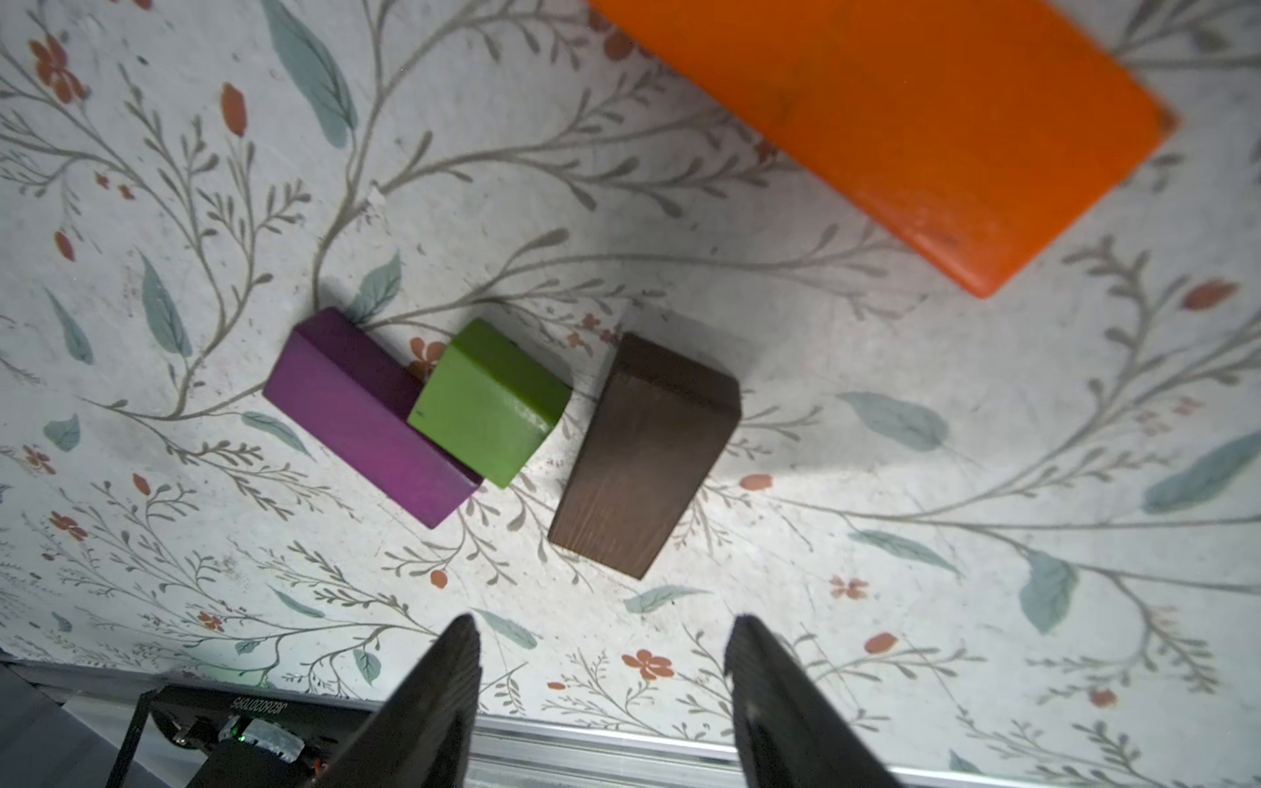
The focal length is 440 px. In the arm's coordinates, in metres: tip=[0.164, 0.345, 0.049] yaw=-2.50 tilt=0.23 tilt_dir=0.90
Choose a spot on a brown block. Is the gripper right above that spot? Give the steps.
Brown block: at (645, 458)
Where the gripper would land: (638, 539)
Error right in the picture ≈ 0.001 m
Error up in the picture ≈ 0.027 m
Picture right, in the arm's axes = (cos(yaw), sin(yaw)) = (cos(-2.50), sin(-2.50)) = (-0.801, -0.598)
Picture up, in the arm's axes = (-sin(yaw), cos(yaw)) = (0.598, -0.801)
Move = error right × picture right + error up × picture up = 0.001 × (-0.801, -0.598) + 0.027 × (0.598, -0.801) = (0.015, -0.022) m
Goal = tip + move = (0.164, 0.345) + (0.015, -0.022) = (0.179, 0.323) m
Length of the move = √(0.015² + (-0.022)²) = 0.027 m
Lined up (within 0.02 m)? 0.027 ≥ 0.02, so no
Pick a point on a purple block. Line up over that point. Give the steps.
Purple block: at (368, 416)
Where the gripper would land: (638, 539)
Error right in the picture ≈ -0.072 m
Error up in the picture ≈ 0.027 m
Picture right, in the arm's axes = (cos(yaw), sin(yaw)) = (cos(-2.50), sin(-2.50)) = (-0.801, -0.598)
Picture up, in the arm's axes = (-sin(yaw), cos(yaw)) = (0.598, -0.801)
Move = error right × picture right + error up × picture up = -0.072 × (-0.801, -0.598) + 0.027 × (0.598, -0.801) = (0.074, 0.021) m
Goal = tip + move = (0.164, 0.345) + (0.074, 0.021) = (0.238, 0.366) m
Length of the move = √(0.074² + 0.021²) = 0.077 m
Lined up already (within 0.02 m)? 0.077 ≥ 0.02, so no
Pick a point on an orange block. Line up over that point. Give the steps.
Orange block: at (921, 130)
Where the gripper would land: (638, 539)
Error right in the picture ≈ 0.039 m
Error up in the picture ≈ 0.091 m
Picture right, in the arm's axes = (cos(yaw), sin(yaw)) = (cos(-2.50), sin(-2.50)) = (-0.801, -0.598)
Picture up, in the arm's axes = (-sin(yaw), cos(yaw)) = (0.598, -0.801)
Move = error right × picture right + error up × picture up = 0.039 × (-0.801, -0.598) + 0.091 × (0.598, -0.801) = (0.023, -0.096) m
Goal = tip + move = (0.164, 0.345) + (0.023, -0.096) = (0.187, 0.249) m
Length of the move = √(0.023² + (-0.096)²) = 0.099 m
Lined up already (within 0.02 m)? 0.099 ≥ 0.02, so no
